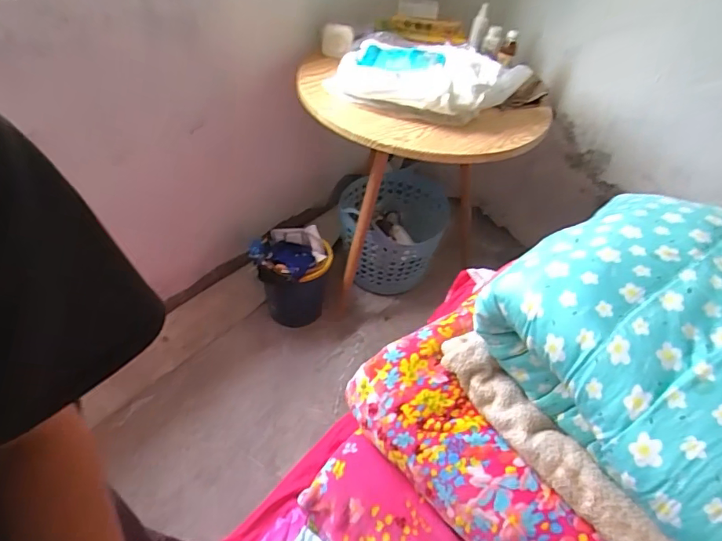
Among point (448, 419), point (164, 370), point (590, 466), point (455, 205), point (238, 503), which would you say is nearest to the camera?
point (590, 466)

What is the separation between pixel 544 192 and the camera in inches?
67.56

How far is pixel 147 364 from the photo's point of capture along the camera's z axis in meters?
1.41

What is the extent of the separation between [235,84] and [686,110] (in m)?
1.19

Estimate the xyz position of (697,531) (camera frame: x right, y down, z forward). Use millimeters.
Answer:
(296, 230, 428)

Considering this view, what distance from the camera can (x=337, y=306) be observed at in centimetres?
162.4

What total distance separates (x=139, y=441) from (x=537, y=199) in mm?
1487

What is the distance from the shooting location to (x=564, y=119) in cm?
150.7

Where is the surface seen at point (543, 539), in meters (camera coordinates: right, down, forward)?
(0.227, 0.335, 0.604)

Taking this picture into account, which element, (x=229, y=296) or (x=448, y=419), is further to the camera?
(x=229, y=296)

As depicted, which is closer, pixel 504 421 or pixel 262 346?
pixel 504 421

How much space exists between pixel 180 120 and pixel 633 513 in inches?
46.22

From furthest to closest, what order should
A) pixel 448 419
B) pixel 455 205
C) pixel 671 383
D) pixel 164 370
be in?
pixel 455 205, pixel 164 370, pixel 448 419, pixel 671 383

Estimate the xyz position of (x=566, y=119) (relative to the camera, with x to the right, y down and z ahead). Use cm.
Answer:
(63.7, -46.9, 150.7)

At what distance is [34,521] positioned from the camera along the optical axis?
1.115 ft

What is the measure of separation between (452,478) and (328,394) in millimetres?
807

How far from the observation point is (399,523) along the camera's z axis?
72.5cm

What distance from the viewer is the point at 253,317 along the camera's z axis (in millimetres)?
1572

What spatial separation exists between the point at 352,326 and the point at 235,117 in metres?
0.73

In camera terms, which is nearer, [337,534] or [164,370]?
[337,534]

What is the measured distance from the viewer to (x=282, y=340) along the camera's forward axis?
157.4cm

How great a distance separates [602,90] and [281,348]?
1.24 meters

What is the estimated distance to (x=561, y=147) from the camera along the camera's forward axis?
1581 millimetres
